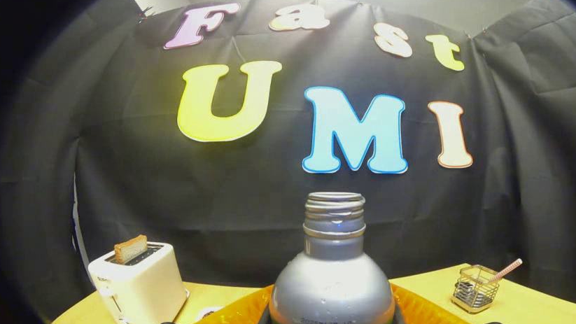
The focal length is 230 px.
- which is nearer, the spot at pixel (x=385, y=81) or the spot at pixel (x=506, y=271)
- The spot at pixel (x=506, y=271)
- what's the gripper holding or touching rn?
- It looks to be holding a silver bottle with a threaded neck.
- Quick one: depth of the spot at pixel (x=332, y=306), in mm?
- 73 millimetres
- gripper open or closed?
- It isn't fully closed, since its orange fingers are spread apart.
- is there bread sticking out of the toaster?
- Yes, a slice of bread is poking out of the top.
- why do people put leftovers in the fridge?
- The cold slows the growth of bacteria, so the food stays safe to eat for longer.
